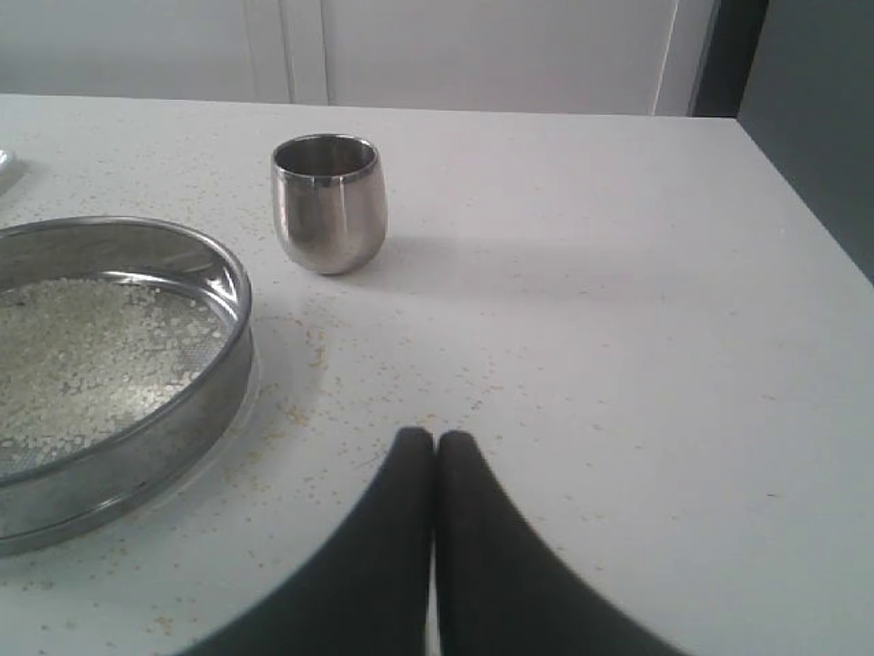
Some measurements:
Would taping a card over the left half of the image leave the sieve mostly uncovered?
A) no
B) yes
A)
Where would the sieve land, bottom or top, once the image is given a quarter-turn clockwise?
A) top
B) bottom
A)
